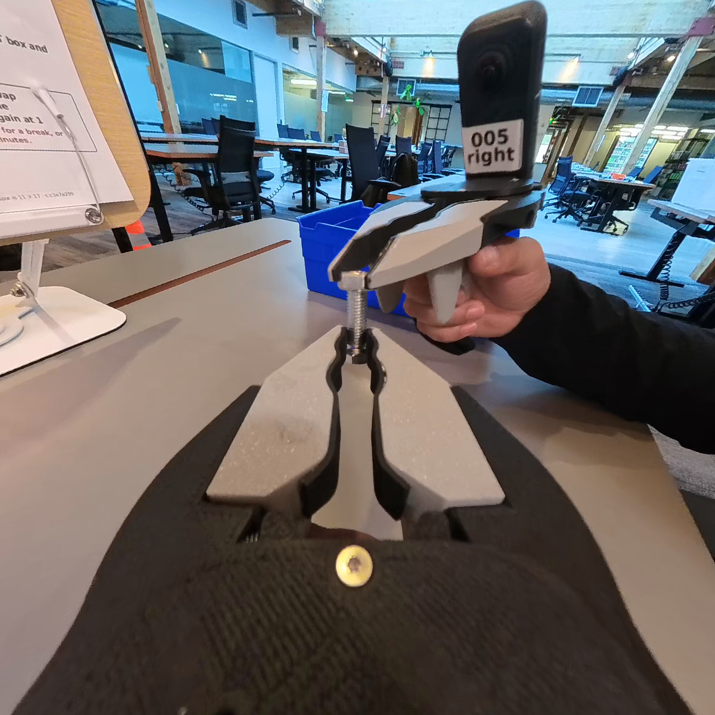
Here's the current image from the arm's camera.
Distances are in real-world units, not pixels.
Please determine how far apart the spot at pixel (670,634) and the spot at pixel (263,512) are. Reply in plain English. Straight-line distance, the spot at pixel (670,634) to the spot at pixel (263,512): 0.233 meters.
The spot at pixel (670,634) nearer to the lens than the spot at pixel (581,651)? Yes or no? No.
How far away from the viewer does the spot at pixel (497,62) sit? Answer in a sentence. Seen from the camera, the spot at pixel (497,62) lies at a depth of 0.168 meters.
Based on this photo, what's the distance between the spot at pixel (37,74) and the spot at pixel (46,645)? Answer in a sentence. A straight line from the spot at pixel (37,74) to the spot at pixel (46,645) would be 0.372 meters long.
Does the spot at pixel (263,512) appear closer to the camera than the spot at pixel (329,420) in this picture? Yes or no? Yes.
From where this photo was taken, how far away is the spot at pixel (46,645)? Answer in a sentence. The estimated depth of the spot at pixel (46,645) from the camera is 0.134 meters.
